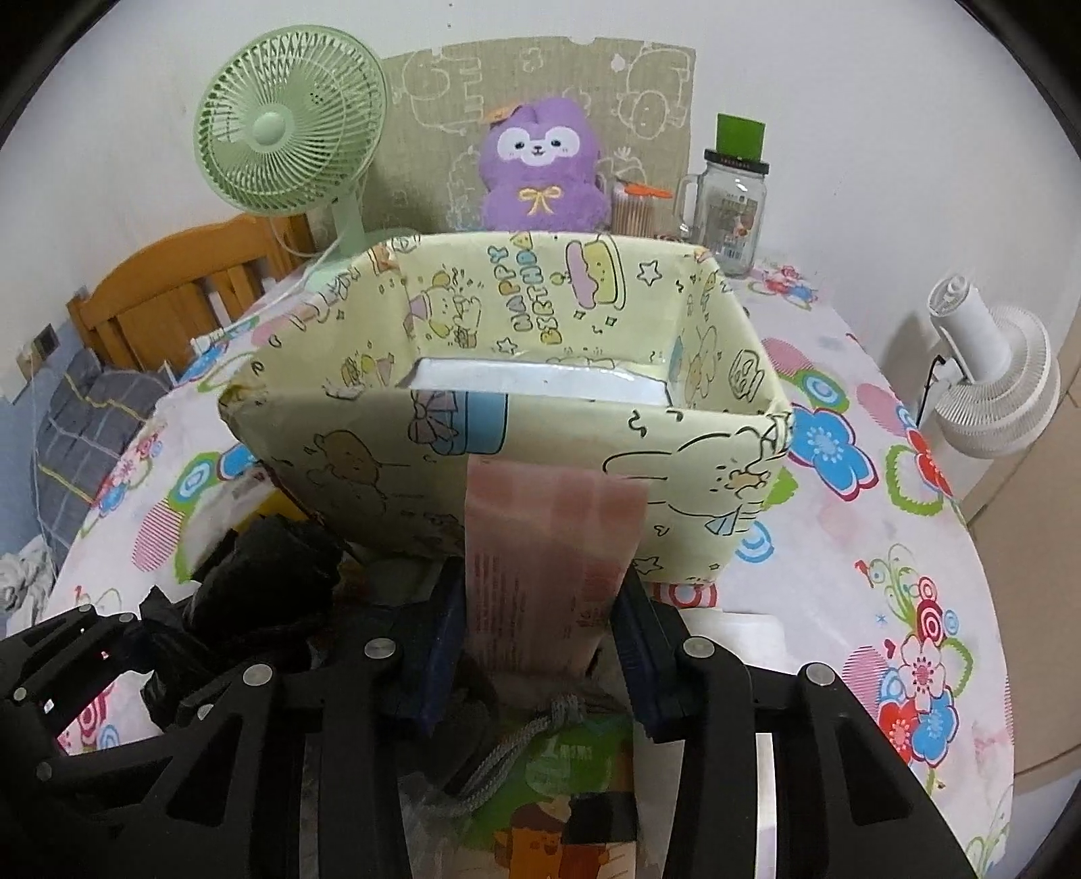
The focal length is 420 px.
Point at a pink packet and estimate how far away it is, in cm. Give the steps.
Position in the image: (548, 541)
Edge pixels: (465, 565), (621, 580)
Size in pixels = sqrt((621 - 465)^2 + (580 - 565)^2) = 157 px
True size ≈ 3.9 cm
Depth = focal length * true size / size in pixels = 420 * 3.9 / 157 = 10.4 cm
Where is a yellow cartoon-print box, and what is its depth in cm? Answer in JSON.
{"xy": [379, 447], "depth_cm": 11.8}
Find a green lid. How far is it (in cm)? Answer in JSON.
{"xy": [741, 136], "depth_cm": 28.3}
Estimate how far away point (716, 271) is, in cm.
17.3
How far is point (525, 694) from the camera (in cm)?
11.8
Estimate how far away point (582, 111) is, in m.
0.371
